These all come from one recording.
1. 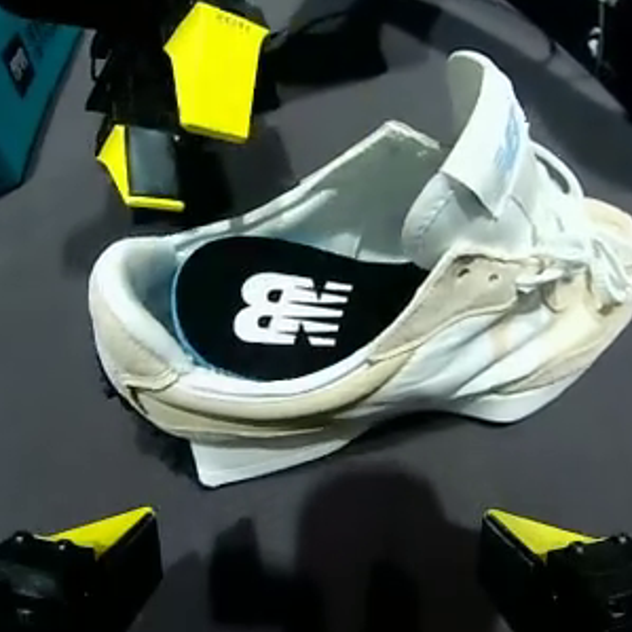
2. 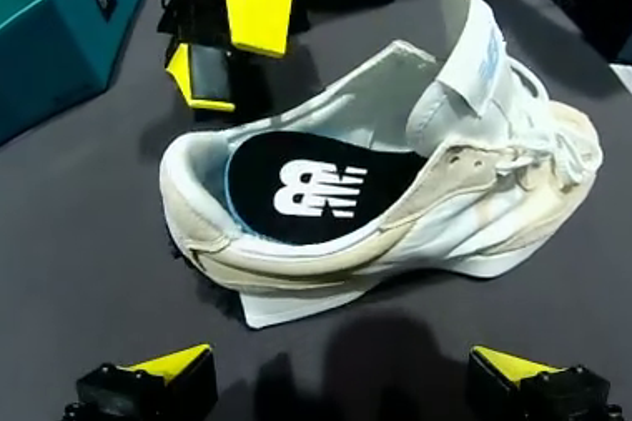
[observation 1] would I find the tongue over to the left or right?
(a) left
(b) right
(b)

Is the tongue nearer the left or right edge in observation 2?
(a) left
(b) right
(b)

